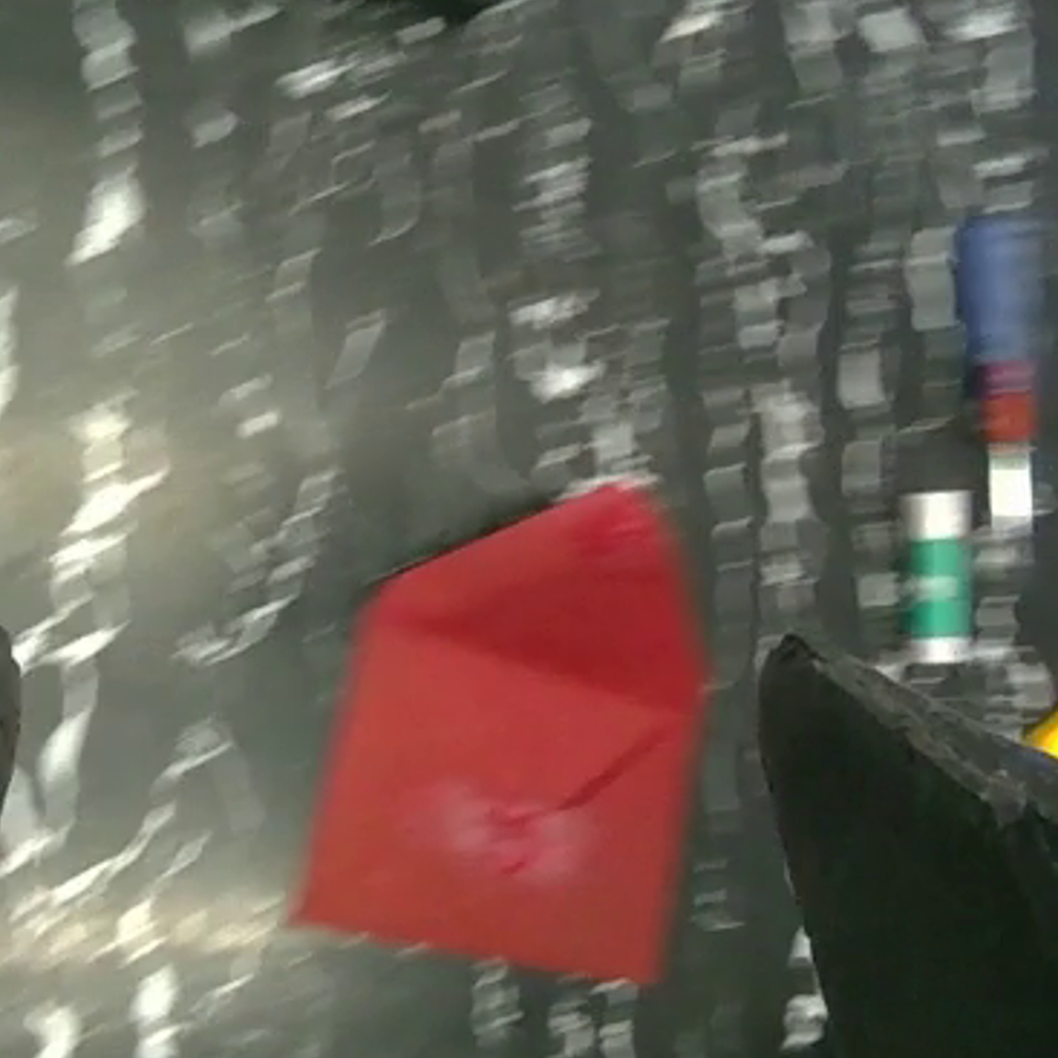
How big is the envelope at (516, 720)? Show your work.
Real size ≈ 16.9 cm
Opposite edges: (475, 955), (555, 509)
Size in pixels = sqrt((555 - 475)^2 + (955 - 509)^2) = 453 px
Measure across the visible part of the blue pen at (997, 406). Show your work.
Real size ≈ 16.6 cm
Opposite edges: (997, 214), (997, 526)
Size in pixels = 526 - 214 = 312 px
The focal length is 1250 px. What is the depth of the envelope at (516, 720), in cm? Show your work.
Depth = focal length * real size / size in pixels = 1250 * 16.9 / 453 = 46.6 cm
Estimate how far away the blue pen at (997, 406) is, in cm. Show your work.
Depth = focal length * real size / size in pixels = 1250 * 16.6 / 312 = 66.5 cm
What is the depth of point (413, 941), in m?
0.45
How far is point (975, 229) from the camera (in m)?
0.65
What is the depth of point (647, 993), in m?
0.51
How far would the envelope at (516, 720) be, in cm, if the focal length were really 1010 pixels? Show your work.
Depth = focal length * real size / size in pixels = 1010 * 16.9 / 453 = 37.7 cm
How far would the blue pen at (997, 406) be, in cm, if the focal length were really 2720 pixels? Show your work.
Depth = focal length * real size / size in pixels = 2720 * 16.6 / 312 = 144.7 cm
